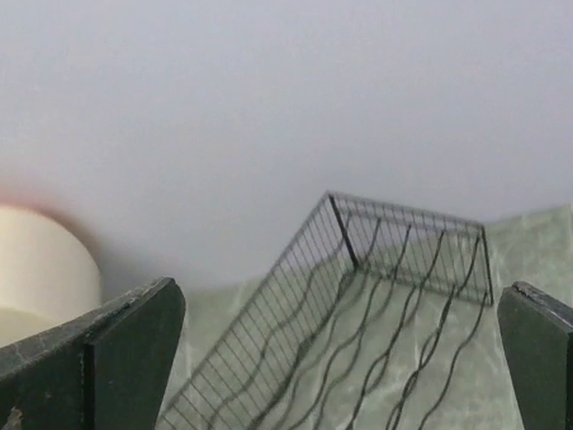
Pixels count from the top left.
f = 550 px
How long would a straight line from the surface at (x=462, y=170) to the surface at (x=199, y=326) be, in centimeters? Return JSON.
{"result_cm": 41.5}
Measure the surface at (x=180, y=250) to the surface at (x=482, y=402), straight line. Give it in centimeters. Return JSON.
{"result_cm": 44.3}
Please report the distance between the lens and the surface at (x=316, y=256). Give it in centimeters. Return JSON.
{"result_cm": 79.1}
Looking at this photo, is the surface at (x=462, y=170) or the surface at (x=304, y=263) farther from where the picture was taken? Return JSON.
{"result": "surface at (x=304, y=263)"}
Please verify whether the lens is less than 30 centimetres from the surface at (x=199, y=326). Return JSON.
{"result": false}
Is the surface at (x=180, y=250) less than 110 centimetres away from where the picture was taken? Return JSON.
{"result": true}
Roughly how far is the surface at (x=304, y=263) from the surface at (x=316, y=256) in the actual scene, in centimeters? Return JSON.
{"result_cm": 2.0}
